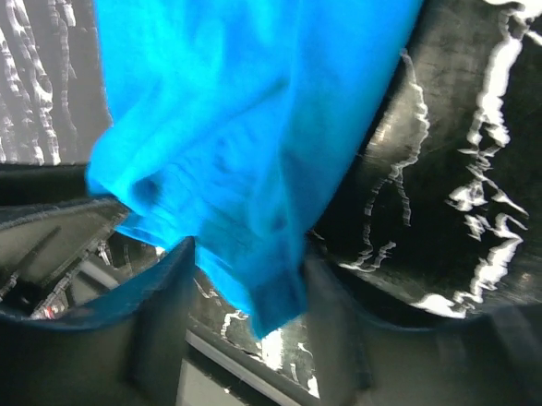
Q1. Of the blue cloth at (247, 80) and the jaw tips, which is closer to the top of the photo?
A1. the blue cloth at (247, 80)

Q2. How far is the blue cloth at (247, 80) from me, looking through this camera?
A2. 12.8 cm

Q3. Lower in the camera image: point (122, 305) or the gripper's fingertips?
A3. point (122, 305)

